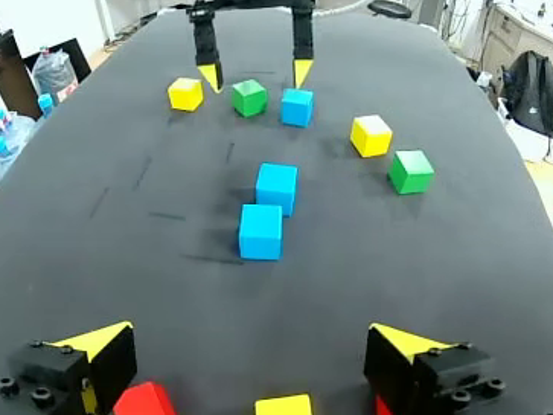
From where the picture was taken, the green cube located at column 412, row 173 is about 10.2 in away.
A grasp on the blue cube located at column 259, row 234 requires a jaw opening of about 1.1 in.
